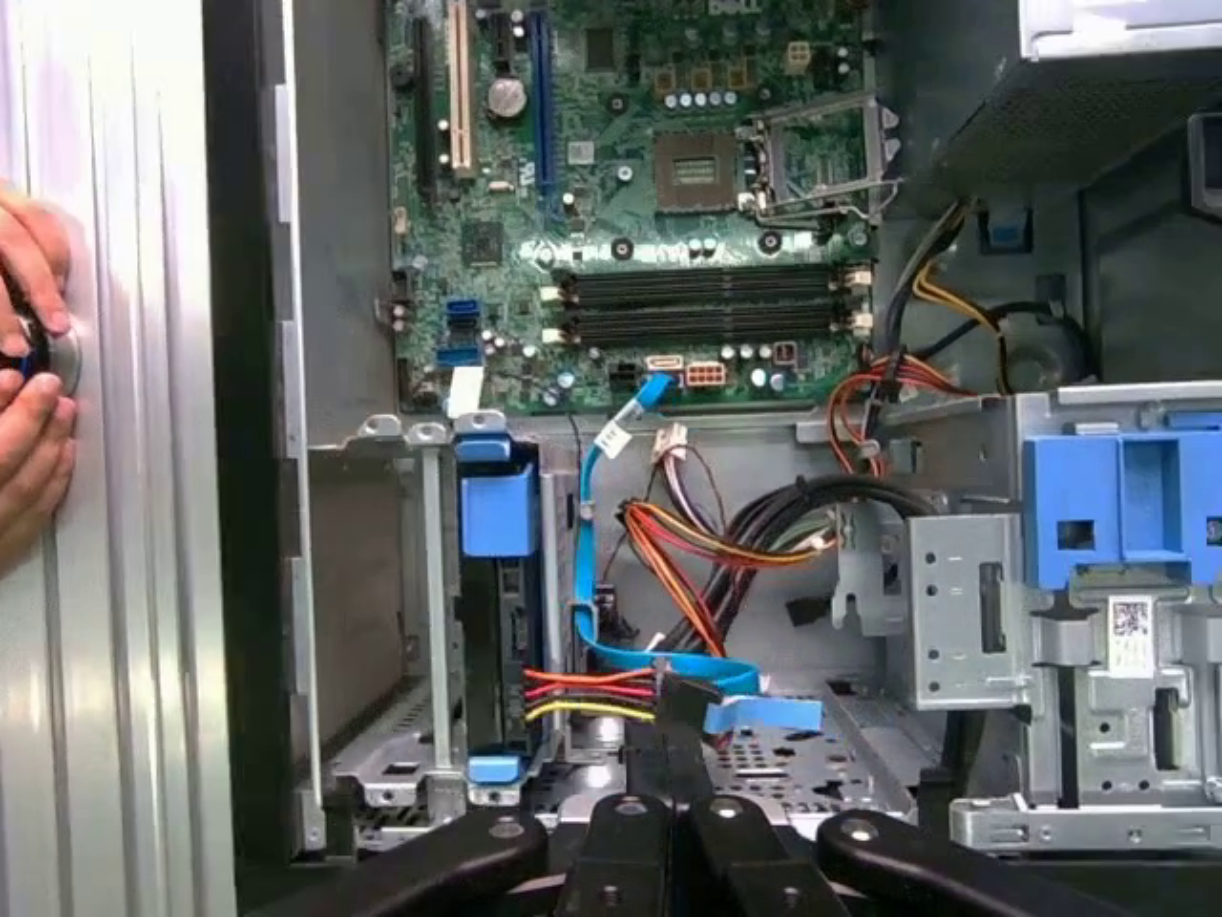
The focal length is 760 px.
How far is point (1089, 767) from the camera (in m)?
0.235
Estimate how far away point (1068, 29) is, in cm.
23.4
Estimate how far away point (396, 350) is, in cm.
39.6
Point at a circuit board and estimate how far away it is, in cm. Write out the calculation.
Position in the image: (638, 186)
Opposite edges: (392, 207), (877, 207)
Size in pixels = 877 - 392 = 485 px
True size ≈ 24.5 cm
Depth = focal length × true size / size in pixels = 760 × 24.5 / 485 = 38.4 cm
